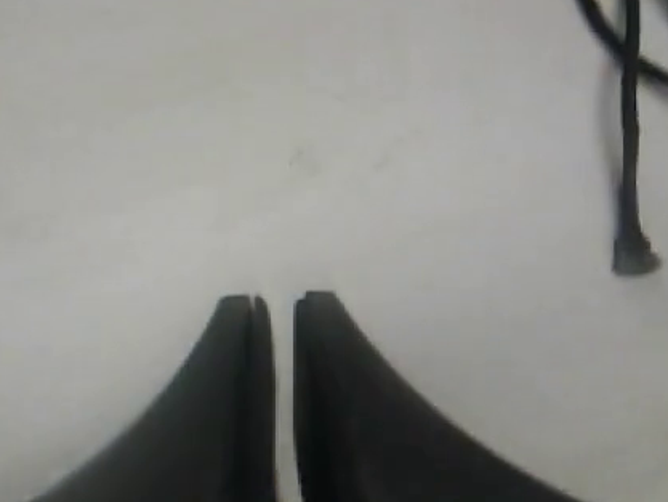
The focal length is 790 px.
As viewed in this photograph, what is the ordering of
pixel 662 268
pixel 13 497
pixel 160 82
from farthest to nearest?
pixel 662 268 > pixel 160 82 > pixel 13 497

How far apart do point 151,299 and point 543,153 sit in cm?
19.4

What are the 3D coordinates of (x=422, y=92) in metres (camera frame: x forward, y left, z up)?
(0.370, -0.042, 0.075)

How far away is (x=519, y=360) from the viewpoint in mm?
367

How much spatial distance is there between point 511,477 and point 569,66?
0.347 metres

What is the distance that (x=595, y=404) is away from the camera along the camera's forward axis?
14.57 inches

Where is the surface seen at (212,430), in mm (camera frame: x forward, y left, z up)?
(79, 12, -18)

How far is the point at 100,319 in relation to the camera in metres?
0.334

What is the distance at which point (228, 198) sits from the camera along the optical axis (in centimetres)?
35.0

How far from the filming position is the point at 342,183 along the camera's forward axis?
36.0 centimetres

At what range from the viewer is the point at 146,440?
0.079 meters

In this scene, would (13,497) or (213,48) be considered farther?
(213,48)

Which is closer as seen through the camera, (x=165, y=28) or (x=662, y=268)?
(x=165, y=28)

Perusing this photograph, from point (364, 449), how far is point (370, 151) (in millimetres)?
295

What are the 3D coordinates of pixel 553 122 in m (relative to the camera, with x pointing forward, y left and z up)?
(0.381, -0.104, 0.061)

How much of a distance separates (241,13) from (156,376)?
0.167 m

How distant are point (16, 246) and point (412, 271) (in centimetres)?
17.4

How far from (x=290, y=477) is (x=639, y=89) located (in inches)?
9.62

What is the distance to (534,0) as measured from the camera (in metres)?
0.384

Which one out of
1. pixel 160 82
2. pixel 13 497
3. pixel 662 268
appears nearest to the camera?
pixel 13 497

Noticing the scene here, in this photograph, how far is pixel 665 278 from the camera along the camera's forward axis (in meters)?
0.383

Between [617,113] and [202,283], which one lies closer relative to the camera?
[202,283]

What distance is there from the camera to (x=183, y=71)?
0.350 metres
